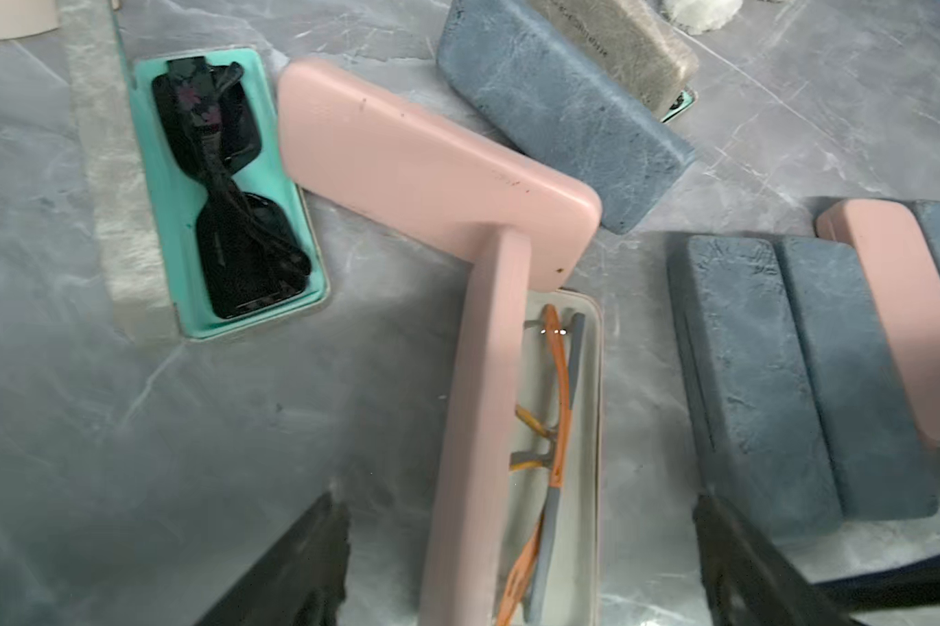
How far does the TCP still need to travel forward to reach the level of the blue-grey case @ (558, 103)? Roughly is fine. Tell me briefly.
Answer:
Approx. 207 millimetres.
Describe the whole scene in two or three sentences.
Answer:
Several glasses cases in pink, blue-grey and greyish beige lie on a grey marbled surface. Two of them are open, one with a turquoise lining holding dark sunglasses and one with a pale lining holding orange and grey glasses. Dark gripper fingers show at the bottom of the view.
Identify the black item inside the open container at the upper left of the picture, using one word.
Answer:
sunglasses
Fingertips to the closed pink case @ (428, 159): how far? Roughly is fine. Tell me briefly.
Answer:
Something like 163 millimetres.
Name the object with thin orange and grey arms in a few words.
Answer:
a pair of eyeglasses
